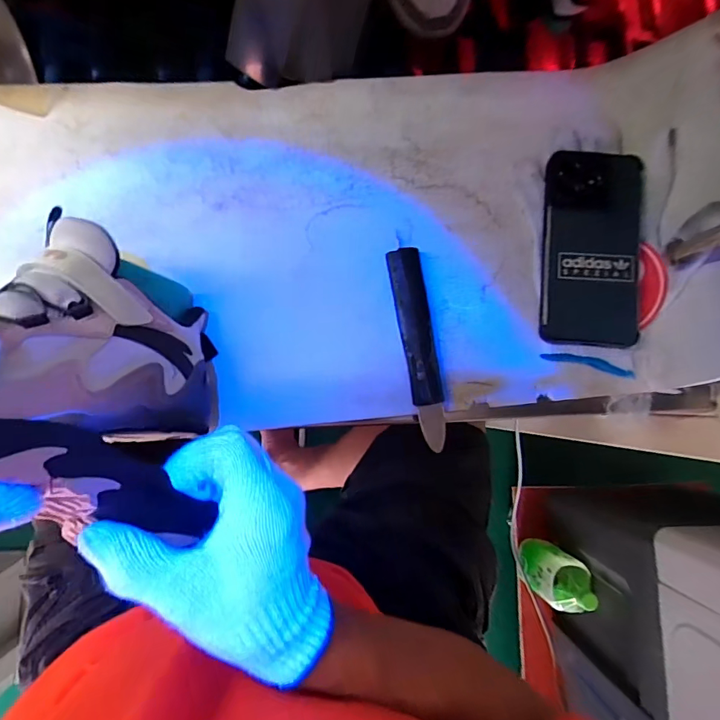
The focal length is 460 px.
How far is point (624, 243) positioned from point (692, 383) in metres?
0.12

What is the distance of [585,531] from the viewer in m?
0.85

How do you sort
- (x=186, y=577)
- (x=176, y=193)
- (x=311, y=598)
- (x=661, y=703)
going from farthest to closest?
(x=661, y=703), (x=176, y=193), (x=311, y=598), (x=186, y=577)

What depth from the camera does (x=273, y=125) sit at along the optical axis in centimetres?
39.2

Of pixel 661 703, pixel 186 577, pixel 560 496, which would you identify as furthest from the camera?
pixel 560 496

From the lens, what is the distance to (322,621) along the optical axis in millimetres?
279

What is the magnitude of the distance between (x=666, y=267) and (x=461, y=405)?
0.639 feet

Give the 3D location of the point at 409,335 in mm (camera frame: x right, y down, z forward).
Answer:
(40, -20, 376)

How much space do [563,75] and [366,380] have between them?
1.056ft

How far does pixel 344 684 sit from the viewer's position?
28.0 cm

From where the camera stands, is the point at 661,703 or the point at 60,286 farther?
the point at 661,703

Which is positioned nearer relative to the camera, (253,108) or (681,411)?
(253,108)

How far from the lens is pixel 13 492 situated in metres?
0.19

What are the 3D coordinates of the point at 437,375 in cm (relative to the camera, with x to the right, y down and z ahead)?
(6.4, 1.3, 38.0)

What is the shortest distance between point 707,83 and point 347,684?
513 mm

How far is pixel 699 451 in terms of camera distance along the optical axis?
43.5 centimetres

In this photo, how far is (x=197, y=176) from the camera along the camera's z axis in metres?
0.39

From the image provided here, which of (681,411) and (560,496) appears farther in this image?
(560,496)

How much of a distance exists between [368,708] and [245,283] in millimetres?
311

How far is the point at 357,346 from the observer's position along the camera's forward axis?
38.5cm

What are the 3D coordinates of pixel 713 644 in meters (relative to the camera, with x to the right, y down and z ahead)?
(0.413, 0.334, 0.537)

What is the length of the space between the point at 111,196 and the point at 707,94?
0.49 m

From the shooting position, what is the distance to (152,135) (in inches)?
15.16
